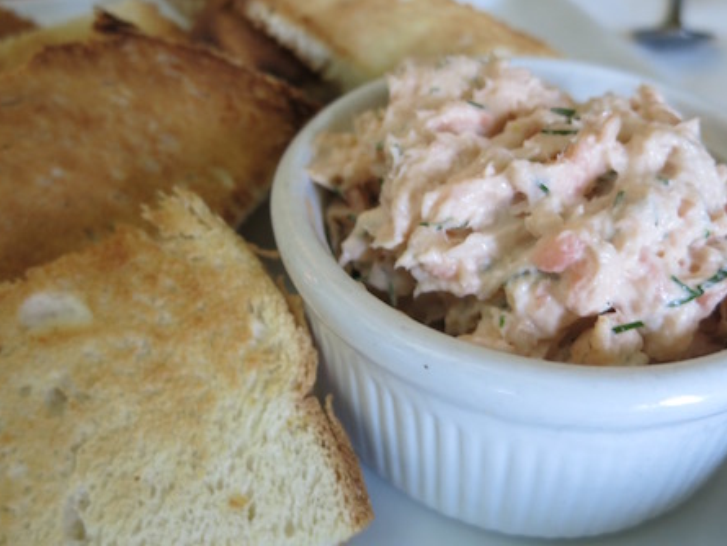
Question: Could you work out the distance between the creamy dip at (556, 219) and the toasted bread slice at (373, 17)?
A. 56 millimeters
B. 95 millimeters
Answer: B.

Question: For my depth test, please say which of the toasted bread slice at (373, 17) and the creamy dip is the farther object.
A. the toasted bread slice
B. the creamy dip
Answer: A.

Question: Of the white napkin at (642, 0) and the white ramekin, which one is farther from the camera?
A. the white napkin
B. the white ramekin
Answer: A.

